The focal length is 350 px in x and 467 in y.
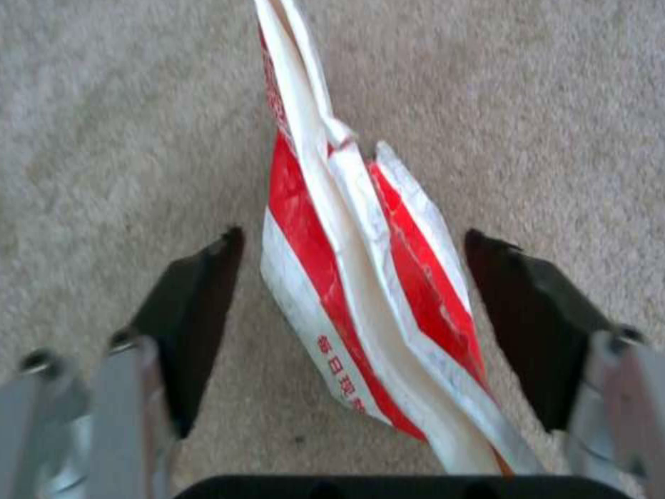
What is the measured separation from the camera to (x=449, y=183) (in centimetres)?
18.2

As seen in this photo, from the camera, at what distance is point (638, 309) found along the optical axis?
17.8 cm

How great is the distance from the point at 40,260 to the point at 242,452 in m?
0.113

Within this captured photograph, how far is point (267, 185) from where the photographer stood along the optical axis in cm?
17.2

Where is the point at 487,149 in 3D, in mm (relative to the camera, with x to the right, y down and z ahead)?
(83, -40, 187)

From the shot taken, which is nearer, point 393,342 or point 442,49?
point 393,342

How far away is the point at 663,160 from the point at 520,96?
0.085m

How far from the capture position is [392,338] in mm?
90

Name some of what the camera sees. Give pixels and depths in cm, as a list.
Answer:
- red-and-white paper carton (322, 264): 14.4 cm

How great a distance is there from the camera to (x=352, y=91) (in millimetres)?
186

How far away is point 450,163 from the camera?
18.4 cm

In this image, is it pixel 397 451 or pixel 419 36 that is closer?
pixel 397 451

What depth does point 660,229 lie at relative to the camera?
0.188m

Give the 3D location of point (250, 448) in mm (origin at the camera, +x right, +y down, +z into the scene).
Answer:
(-36, 65, 150)

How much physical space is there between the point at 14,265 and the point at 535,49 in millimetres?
281

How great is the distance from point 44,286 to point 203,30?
12.1 cm

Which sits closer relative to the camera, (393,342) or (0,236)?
(393,342)

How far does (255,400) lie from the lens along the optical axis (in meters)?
0.154
